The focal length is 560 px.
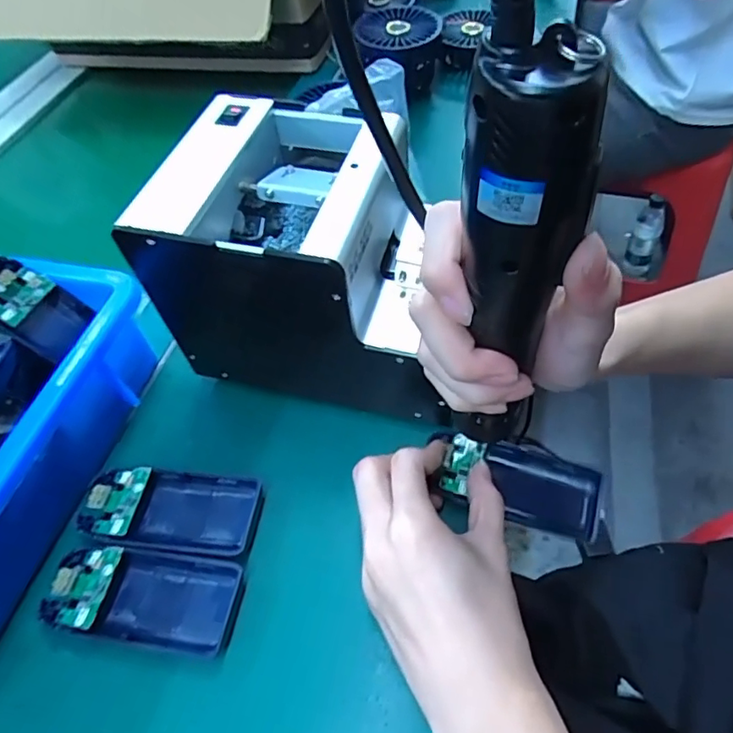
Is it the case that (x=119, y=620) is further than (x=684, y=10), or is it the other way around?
(x=684, y=10)

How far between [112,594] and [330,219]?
24.0 centimetres

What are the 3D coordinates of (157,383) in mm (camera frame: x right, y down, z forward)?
(-148, 11, 414)

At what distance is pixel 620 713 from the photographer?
39.0 cm

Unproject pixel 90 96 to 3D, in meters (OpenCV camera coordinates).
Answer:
(-0.374, -0.370, 0.770)

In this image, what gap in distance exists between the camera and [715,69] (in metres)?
0.752

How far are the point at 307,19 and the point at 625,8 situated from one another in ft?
2.070

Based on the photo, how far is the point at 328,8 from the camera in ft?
0.530

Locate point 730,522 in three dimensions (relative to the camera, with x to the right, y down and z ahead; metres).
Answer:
(0.384, 0.164, 0.581)

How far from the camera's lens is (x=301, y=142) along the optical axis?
0.352 metres

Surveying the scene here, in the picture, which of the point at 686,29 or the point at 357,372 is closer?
the point at 357,372

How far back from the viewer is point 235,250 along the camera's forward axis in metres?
0.276

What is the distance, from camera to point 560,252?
0.610 ft

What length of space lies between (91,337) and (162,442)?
3.44 inches

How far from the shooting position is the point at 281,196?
31.4 cm

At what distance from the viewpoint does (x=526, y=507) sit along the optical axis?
32.5 cm

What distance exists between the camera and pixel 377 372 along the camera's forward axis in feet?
1.082

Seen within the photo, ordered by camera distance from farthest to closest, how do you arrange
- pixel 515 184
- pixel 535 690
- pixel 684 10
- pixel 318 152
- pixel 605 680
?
pixel 684 10, pixel 605 680, pixel 318 152, pixel 535 690, pixel 515 184

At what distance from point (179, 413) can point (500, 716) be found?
26.8cm

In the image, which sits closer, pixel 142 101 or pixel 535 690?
pixel 535 690

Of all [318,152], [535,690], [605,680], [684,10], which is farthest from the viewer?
[684,10]

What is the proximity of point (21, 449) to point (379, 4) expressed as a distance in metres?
0.623

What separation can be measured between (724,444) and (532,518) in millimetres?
999
